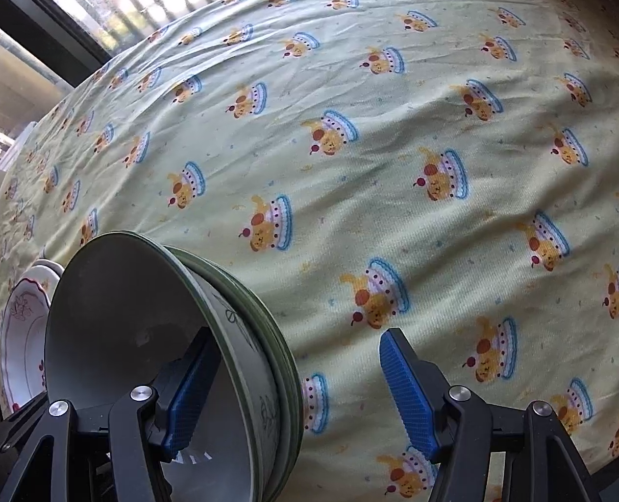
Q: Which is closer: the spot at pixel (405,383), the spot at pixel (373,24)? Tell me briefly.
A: The spot at pixel (405,383) sits closer.
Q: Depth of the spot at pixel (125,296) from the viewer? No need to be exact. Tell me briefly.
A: That's 12 cm.
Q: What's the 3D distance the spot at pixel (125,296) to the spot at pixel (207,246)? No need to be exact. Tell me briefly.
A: About 8 cm apart.
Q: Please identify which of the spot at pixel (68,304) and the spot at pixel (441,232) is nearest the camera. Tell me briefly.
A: The spot at pixel (68,304) is closer.
